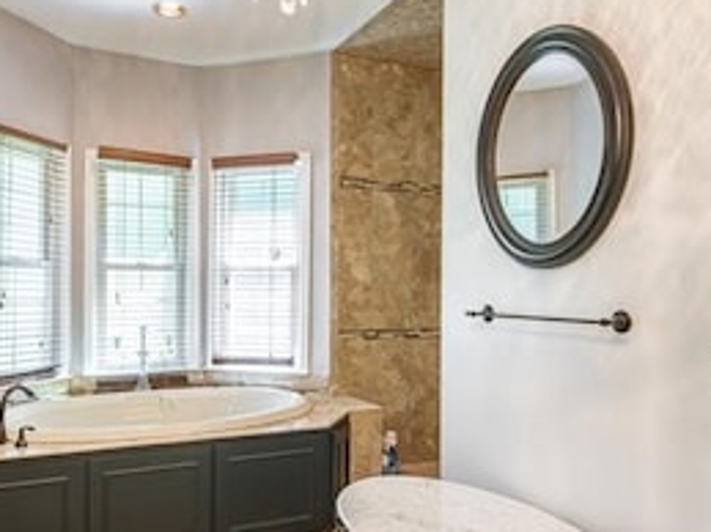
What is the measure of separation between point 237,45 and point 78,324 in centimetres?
205

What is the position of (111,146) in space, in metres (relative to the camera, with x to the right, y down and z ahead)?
(-1.61, -0.77, 4.07)

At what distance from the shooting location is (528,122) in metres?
2.55

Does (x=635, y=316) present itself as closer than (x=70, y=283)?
Yes

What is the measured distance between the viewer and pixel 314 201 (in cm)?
422

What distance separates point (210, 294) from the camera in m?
4.34

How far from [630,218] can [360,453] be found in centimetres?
212

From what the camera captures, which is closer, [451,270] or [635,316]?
[635,316]

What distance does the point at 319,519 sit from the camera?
329 cm

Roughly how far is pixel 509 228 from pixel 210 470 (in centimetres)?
179

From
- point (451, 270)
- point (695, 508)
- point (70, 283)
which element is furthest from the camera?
point (70, 283)

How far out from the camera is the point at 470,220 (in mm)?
2870

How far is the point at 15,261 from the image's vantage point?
3483 millimetres

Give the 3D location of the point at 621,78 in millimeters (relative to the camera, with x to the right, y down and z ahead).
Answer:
(837, -595, 2132)

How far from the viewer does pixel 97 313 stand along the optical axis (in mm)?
3987

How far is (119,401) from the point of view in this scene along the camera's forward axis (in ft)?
12.3

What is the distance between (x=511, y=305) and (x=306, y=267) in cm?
187

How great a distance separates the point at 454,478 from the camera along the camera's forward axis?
9.54 feet

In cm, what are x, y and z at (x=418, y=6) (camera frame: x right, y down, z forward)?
(31, -137, 348)

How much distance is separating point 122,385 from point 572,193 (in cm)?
298

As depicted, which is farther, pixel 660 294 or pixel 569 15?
pixel 569 15

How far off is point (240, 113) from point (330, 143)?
71cm

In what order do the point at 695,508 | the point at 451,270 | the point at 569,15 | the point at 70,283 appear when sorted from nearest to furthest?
the point at 695,508
the point at 569,15
the point at 451,270
the point at 70,283
